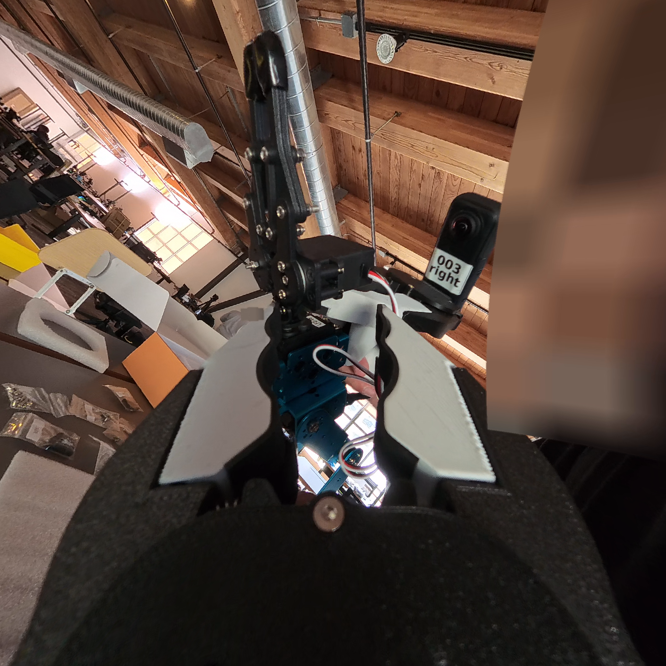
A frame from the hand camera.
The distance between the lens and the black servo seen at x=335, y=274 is 13 centimeters.
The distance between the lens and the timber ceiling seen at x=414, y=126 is 205 centimeters.
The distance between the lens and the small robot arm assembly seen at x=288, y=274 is 13 centimeters.
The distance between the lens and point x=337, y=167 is 344 centimeters.
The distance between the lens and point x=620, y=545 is 17 centimeters.
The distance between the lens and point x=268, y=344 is 10 centimeters.
